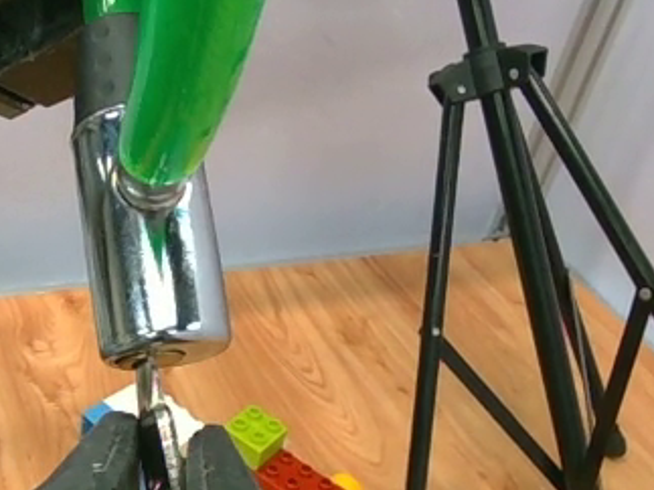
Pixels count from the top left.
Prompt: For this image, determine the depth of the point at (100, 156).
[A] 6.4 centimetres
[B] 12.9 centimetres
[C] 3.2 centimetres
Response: B

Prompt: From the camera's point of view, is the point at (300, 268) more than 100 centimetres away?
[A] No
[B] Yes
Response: A

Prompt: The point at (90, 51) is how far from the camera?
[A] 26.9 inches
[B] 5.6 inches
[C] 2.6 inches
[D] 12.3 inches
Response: B

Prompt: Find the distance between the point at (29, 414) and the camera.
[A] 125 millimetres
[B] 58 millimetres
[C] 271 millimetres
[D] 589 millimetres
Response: D

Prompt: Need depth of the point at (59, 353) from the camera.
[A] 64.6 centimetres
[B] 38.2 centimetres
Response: A

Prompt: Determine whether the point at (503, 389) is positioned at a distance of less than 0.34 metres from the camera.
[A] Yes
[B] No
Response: B

